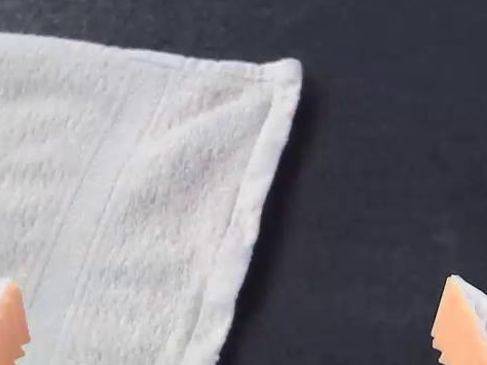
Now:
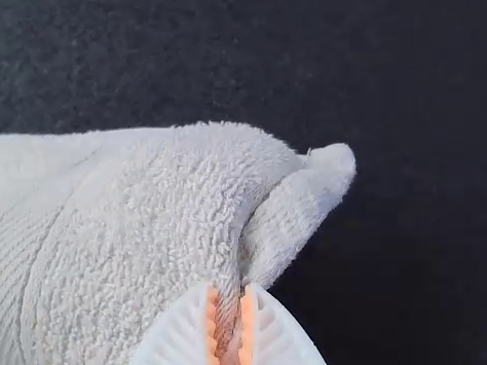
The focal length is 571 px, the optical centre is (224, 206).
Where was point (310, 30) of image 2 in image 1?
[288, 0]
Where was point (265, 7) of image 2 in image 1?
out of view
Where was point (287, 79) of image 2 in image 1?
[270, 37]
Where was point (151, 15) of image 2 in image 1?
out of view
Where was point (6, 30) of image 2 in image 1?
out of view
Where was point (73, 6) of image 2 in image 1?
out of view
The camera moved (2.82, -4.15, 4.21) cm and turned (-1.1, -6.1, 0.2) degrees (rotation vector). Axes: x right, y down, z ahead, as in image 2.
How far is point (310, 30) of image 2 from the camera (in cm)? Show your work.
Same point in image 1: (288, 0)
Lens distortion: too large to triangulate
Depth ≈ 26.2 cm
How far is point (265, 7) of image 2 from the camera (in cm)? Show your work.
Same point in image 1: out of view, so can't triangulate
Depth ≈ 27.2 cm
